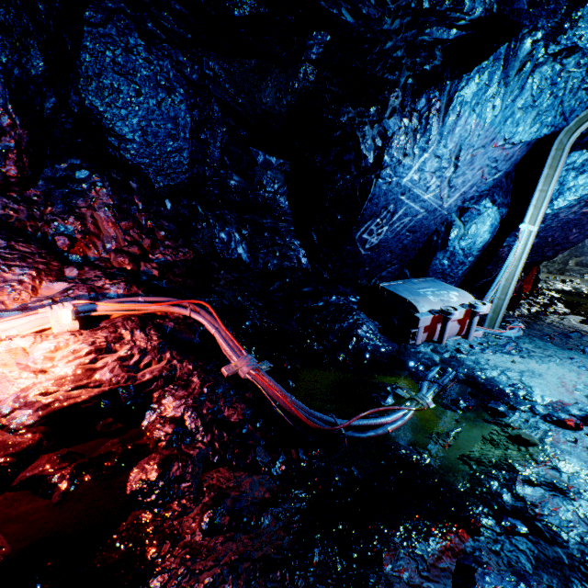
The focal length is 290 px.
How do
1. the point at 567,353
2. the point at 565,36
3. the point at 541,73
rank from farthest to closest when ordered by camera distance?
the point at 567,353
the point at 541,73
the point at 565,36

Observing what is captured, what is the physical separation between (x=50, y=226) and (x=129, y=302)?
5.36 feet

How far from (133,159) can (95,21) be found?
56.0 inches

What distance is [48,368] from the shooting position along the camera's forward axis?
2512mm

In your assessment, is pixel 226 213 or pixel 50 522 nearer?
pixel 50 522

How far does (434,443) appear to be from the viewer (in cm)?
264

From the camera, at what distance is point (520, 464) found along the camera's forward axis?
7.90ft

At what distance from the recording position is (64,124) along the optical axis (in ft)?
12.1

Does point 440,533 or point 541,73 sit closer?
point 440,533

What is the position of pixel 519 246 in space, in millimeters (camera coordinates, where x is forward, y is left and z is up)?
(5039, -3866, 811)

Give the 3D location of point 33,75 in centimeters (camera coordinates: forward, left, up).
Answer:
(320, 283, 237)

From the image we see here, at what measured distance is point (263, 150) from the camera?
14.7 ft

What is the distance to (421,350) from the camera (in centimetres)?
450

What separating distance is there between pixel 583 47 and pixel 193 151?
4859 millimetres

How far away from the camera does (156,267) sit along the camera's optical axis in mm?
4039

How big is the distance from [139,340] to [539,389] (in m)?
4.68

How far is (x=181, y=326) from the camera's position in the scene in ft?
10.8

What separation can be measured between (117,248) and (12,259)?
1.08 m

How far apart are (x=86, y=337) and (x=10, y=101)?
273cm

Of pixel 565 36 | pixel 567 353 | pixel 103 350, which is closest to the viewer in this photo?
pixel 103 350

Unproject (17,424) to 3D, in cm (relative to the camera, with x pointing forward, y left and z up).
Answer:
(214, 201, -95)

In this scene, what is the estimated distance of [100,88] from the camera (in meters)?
3.60

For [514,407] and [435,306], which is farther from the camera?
[435,306]
